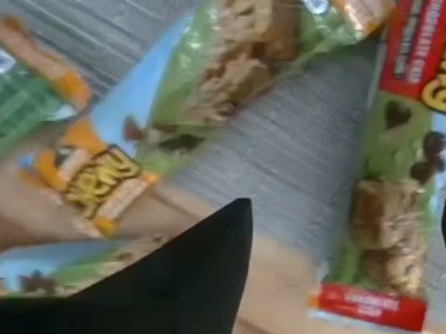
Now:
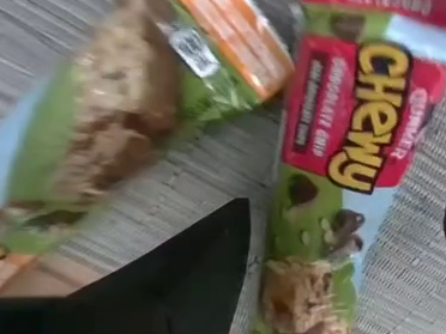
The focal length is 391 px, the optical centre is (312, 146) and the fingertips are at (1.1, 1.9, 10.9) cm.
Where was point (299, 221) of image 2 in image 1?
[392, 142]
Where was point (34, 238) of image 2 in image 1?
[164, 159]
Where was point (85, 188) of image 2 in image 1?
[211, 113]
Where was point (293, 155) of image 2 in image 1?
[390, 82]
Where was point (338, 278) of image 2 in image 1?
[423, 196]
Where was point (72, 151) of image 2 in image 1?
[206, 78]
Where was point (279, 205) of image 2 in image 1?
[375, 129]
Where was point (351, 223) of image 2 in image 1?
[438, 144]
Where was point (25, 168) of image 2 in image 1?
[166, 93]
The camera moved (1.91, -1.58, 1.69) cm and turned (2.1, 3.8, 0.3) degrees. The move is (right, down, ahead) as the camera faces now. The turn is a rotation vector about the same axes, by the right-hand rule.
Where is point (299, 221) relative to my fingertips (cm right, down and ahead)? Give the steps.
Match in image 1: (392, 142)
Lens distortion: small
Without the rotation = (392, 142) rotated by (-2.1, -3.8, -0.3) degrees = (365, 156)
Shift in x = 365 - 299 = 66 px
Pixels from centre = 365 - 312 = 53 px
Depth = (focal length * move right - pixels from centre * move ahead) / shift = (391 * 1.91 - 53 * 1.69) / 66 = (746.81 - 89.57) / 66 = 657.24 / 66 = 10.0 cm
Right of the camera = (x - centre x) * depth / focal length = (299 - 312) * 10.0 / 391 = -0.3 cm
Down from the camera = (y - centre y) * depth / focal length = (221 - 146) * 10.0 / 391 = 1.9 cm
Offset = (right, down, depth) - fingertips = (-0.3, 1.9, 10.0) - (1.1, 1.9, 10.9) = (-1.4, 0.0, -0.9) cm
Would the fingertips close on that exact spot? yes
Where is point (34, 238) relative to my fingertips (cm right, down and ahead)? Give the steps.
Match in image 1: (164, 159)
Lens distortion: small
Without the rotation = (164, 159) rotated by (-2.1, -3.8, -0.3) degrees = (133, 175)
Shift in x = 133 - 34 = 99 px
Pixels from centre = 133 - 312 = -179 px
Depth = (focal length * move right - pixels from centre * move ahead) / shift = (391 * 1.91 - (-179) * 1.69) / 99 = (746.81 - (-302.51)) / 99 = 1049.32 / 99 = 10.6 cm
Right of the camera = (x - centre x) * depth / focal length = (34 - 312) * 10.6 / 391 = -7.5 cm
Down from the camera = (y - centre y) * depth / focal length = (238 - 146) * 10.6 / 391 = 2.5 cm
Offset = (right, down, depth) - fingertips = (-7.5, 2.5, 10.6) - (1.1, 1.9, 10.9) = (-8.6, 0.6, -0.3) cm
Would the fingertips close on that exact spot? no
